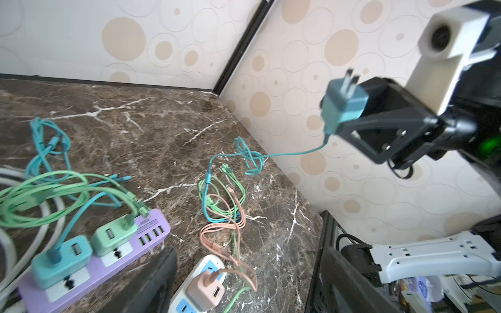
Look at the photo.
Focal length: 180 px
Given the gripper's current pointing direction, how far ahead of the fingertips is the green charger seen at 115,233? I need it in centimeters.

The green charger seen at 115,233: 9.4cm.

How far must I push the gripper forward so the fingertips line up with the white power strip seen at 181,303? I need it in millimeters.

Approx. 76mm.

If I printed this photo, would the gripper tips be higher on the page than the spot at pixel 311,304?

Yes.

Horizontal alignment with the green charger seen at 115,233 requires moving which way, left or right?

Left for the green charger seen at 115,233.

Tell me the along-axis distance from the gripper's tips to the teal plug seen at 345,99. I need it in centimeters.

Approximately 11.3cm.

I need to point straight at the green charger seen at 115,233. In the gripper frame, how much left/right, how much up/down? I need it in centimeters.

The gripper should go 16.1cm left and 8.8cm down.

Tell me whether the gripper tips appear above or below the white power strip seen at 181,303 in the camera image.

In the camera image, the gripper tips are above the white power strip seen at 181,303.

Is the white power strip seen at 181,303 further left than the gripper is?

yes

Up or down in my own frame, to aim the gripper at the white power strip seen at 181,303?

You'd move down.

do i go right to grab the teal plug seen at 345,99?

yes

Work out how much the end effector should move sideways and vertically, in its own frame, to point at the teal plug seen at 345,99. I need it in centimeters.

It's 9.7cm right and 5.8cm up in the gripper's frame.

